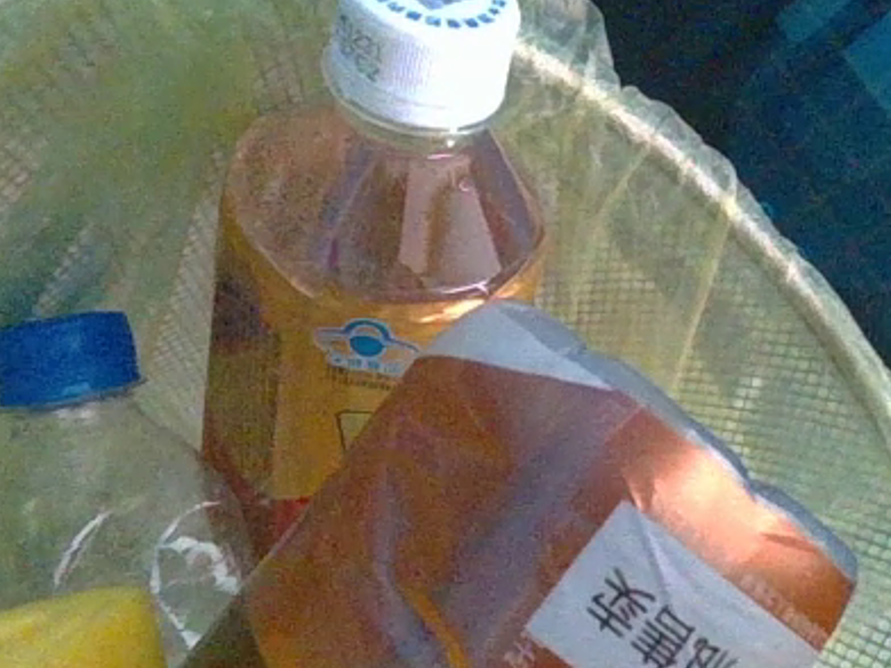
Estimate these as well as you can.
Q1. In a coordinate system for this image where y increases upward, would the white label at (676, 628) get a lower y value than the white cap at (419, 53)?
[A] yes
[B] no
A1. A

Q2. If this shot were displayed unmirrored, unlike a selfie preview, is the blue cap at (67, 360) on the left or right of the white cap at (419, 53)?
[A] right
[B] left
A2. B

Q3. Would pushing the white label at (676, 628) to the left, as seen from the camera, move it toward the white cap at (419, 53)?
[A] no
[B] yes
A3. B

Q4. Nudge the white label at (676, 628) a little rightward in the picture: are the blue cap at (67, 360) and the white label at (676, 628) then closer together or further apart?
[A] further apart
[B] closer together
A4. A

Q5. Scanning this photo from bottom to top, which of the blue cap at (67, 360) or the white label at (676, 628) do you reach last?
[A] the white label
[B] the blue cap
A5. B

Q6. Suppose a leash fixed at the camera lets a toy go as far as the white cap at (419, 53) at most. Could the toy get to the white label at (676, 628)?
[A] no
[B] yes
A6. B

